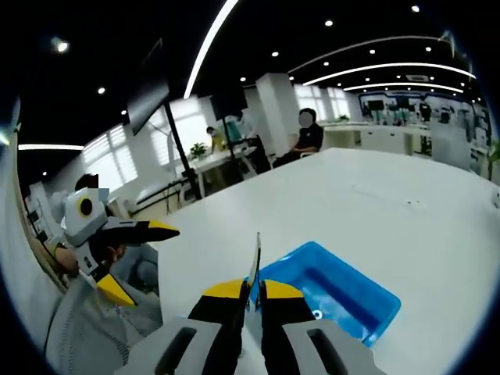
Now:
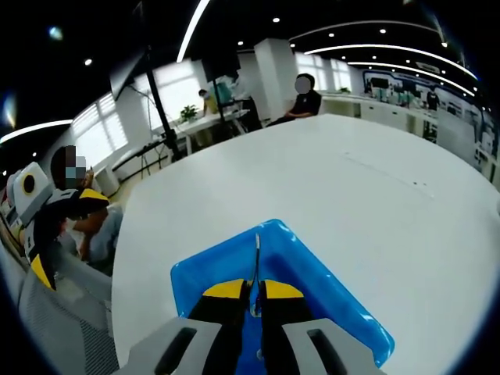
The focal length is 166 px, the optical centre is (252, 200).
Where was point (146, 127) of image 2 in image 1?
[156, 163]
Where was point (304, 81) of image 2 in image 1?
[306, 116]
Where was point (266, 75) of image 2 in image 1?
[269, 110]
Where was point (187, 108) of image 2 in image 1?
[196, 145]
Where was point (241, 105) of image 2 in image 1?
[249, 142]
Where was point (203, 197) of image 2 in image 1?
[237, 231]
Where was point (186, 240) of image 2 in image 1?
[231, 265]
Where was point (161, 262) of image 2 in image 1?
[211, 283]
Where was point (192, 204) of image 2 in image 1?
[229, 237]
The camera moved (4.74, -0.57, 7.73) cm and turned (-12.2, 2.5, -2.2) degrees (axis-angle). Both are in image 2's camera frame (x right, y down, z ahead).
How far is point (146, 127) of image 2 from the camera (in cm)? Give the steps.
In image 1: (156, 163)
Lens distortion: too large to triangulate
Estimated depth ≈ 302.0 cm
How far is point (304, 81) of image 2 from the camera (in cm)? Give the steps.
In image 1: (306, 116)
Lens distortion: too large to triangulate
Estimated depth ≈ 144.4 cm
